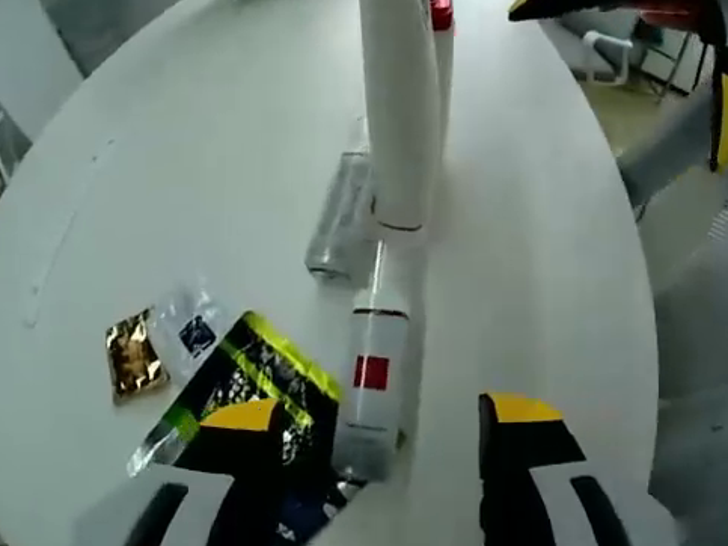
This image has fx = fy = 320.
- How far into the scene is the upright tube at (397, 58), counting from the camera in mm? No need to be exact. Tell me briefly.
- Roughly 74 mm from the viewpoint.
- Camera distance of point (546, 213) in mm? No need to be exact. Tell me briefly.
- 198 mm.
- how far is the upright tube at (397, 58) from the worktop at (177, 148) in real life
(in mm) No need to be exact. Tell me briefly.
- That's roughly 296 mm.
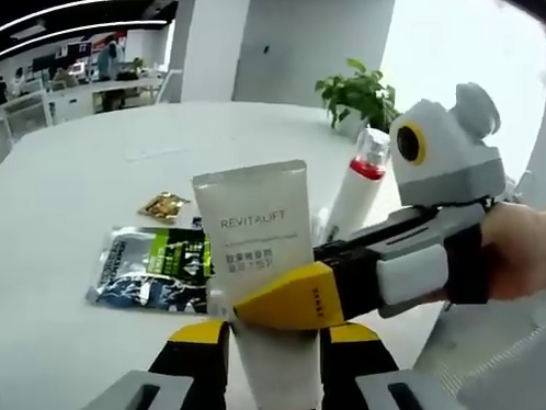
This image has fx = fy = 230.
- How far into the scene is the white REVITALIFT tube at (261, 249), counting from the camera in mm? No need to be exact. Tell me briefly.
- Roughly 93 mm from the viewpoint.
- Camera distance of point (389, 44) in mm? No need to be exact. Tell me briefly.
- 1811 mm.
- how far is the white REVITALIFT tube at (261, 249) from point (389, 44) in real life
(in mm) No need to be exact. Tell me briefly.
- That's roughly 2755 mm.
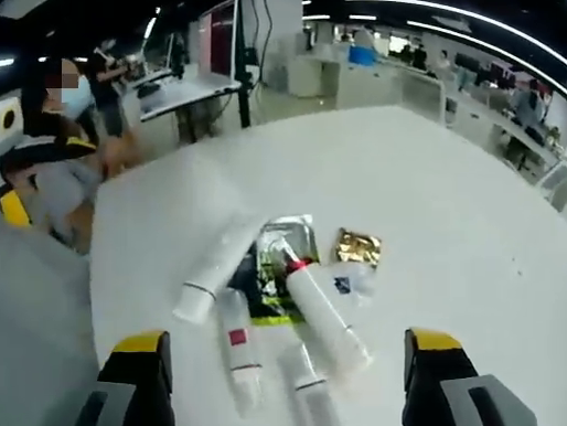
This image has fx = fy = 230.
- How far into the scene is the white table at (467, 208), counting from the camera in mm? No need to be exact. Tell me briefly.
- Roughly 374 mm from the viewpoint.
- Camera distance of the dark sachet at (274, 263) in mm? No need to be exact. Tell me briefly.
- 284 mm.
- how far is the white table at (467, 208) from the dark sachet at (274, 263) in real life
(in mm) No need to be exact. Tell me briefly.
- That's roughly 408 mm.
